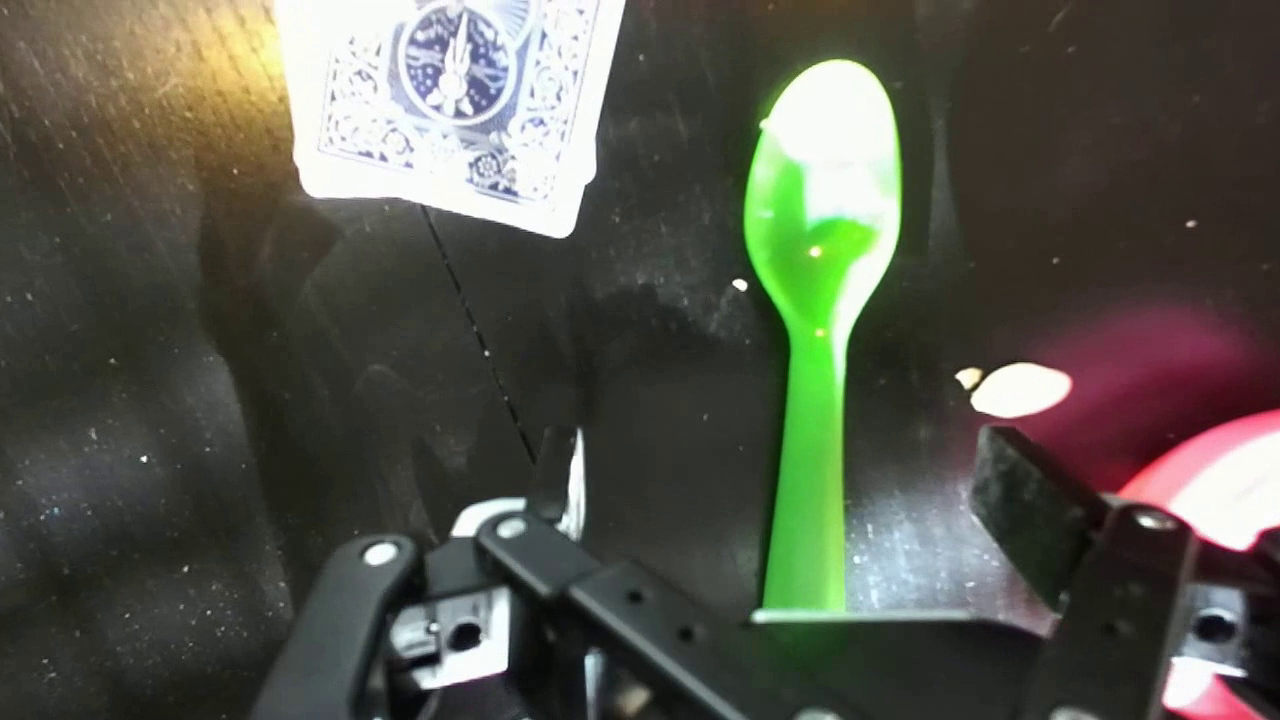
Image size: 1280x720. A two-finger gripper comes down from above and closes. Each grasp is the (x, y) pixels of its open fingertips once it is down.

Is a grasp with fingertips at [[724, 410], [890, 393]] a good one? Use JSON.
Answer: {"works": true}

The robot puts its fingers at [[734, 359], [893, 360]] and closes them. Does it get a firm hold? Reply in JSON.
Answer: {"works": true}

